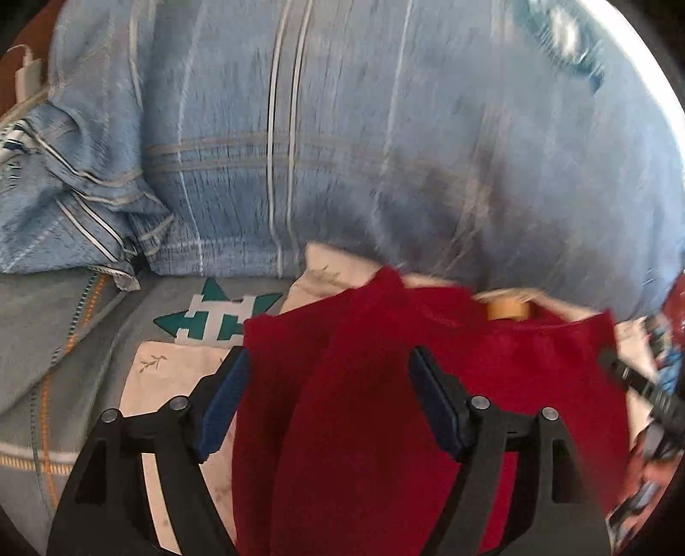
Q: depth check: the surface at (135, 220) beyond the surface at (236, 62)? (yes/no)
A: yes
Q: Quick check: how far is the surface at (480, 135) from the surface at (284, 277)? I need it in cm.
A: 19.2
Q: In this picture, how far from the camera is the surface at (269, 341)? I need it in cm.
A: 14.0
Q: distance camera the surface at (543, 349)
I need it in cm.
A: 15.6
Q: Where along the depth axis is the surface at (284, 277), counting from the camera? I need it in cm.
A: 22.0
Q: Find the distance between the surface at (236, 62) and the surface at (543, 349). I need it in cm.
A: 31.2
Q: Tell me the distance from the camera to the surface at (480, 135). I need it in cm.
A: 14.5
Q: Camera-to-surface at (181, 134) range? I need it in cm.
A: 14.4
